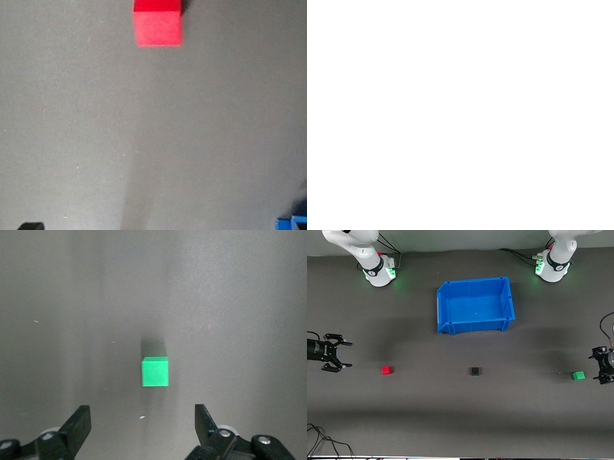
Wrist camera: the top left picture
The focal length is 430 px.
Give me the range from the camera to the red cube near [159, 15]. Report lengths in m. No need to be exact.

0.31 m

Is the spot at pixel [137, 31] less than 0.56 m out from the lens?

yes

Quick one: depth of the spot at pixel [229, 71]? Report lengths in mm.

399 mm

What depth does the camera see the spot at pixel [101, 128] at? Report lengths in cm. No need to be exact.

47 cm

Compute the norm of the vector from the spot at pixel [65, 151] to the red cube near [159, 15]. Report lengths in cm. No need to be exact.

25 cm

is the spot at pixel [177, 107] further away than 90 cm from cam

no

